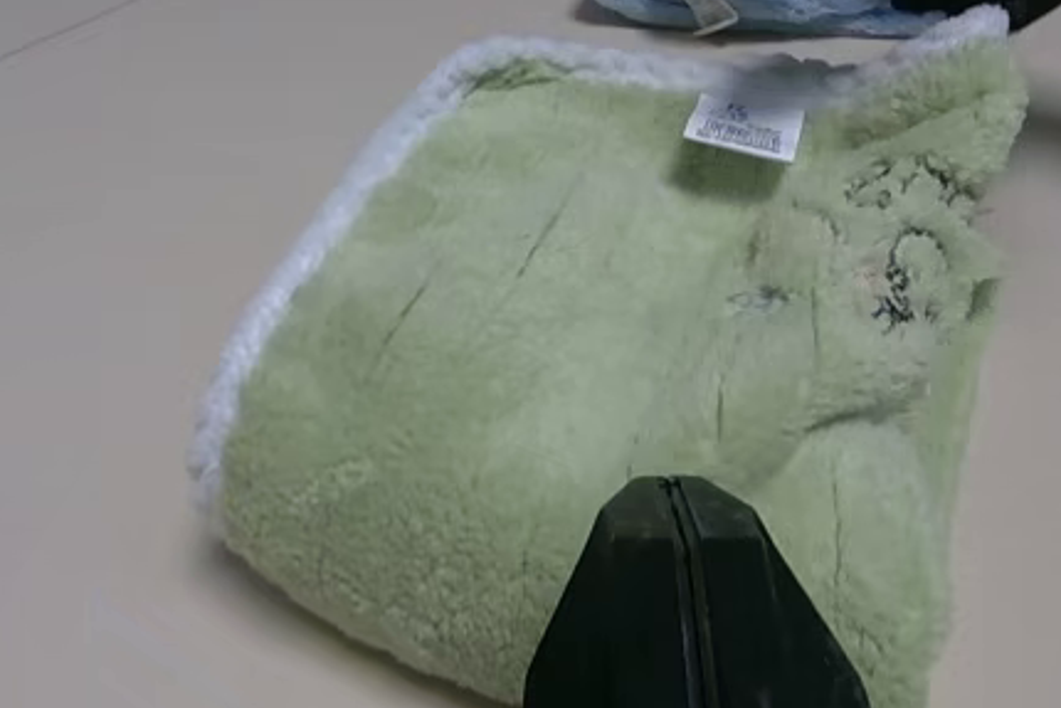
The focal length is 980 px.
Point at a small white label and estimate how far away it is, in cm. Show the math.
Position in the image: (763, 131)
Edges: (691, 114), (797, 136)
Size in the image = sqrt((797 - 691)^2 + (136 - 114)^2) = 108 px
Actual size: about 2.5 cm
Distance from the camera = focal length * actual size / size in the image = 980 * 2.5 / 108 = 22.7 cm
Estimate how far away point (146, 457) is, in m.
0.227
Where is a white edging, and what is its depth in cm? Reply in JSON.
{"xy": [637, 70], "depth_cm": 23.8}
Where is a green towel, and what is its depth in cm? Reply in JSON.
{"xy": [551, 299], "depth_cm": 19.1}
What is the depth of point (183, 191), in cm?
31.7
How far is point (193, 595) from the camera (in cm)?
19.6
